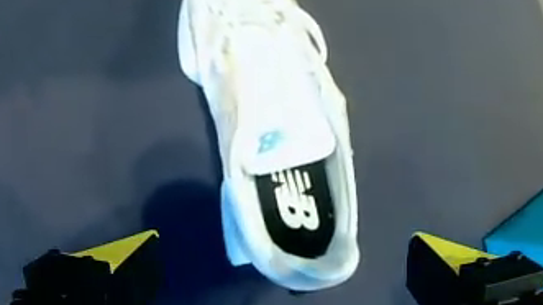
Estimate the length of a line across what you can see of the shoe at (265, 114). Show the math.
Actual span ≈ 8.6 cm
Edges: (216, 127), (343, 96)
Span in pixels = √((343 - 216)² + (127 - 96)²) = 131 px
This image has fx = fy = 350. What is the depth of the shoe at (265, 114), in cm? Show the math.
Distance from the camera = focal length · actual span / span in pixels = 350 · 8.6 / 131 = 23.0 cm
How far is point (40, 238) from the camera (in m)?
0.231
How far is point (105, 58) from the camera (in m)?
0.277
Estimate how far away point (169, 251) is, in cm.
26.4
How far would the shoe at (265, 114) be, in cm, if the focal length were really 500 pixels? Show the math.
Distance from the camera = focal length · actual span / span in pixels = 500 · 8.6 / 131 = 32.8 cm
